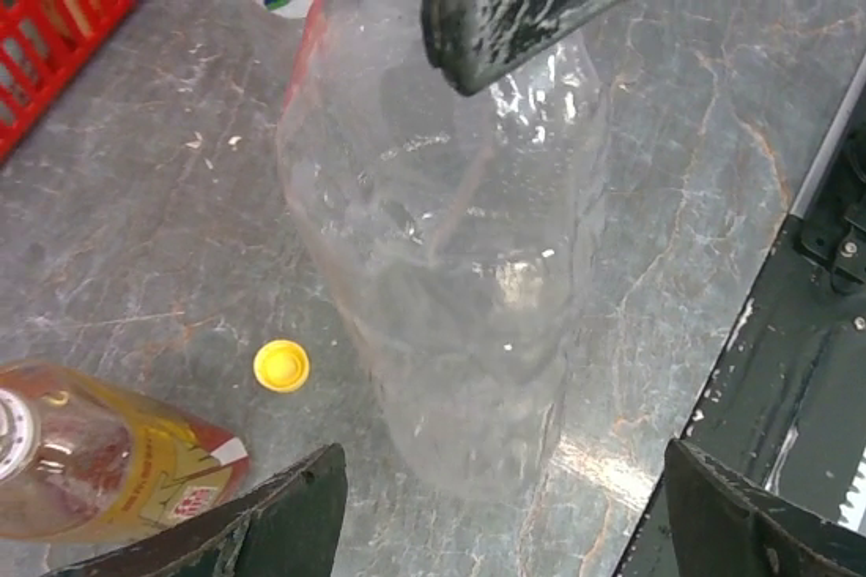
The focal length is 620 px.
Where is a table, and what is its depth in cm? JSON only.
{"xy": [663, 237], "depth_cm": 43.1}
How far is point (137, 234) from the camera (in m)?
0.381
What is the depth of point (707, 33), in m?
0.480
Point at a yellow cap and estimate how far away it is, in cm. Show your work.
Location: (284, 366)
Endpoints: (252, 366), (309, 366)
Span in the image = 309 - 252 = 57 px
True span ≈ 3.2 cm
Depth = focal length * true span / span in the image = 620 * 3.2 / 57 = 34.8 cm
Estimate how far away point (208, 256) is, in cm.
38.4
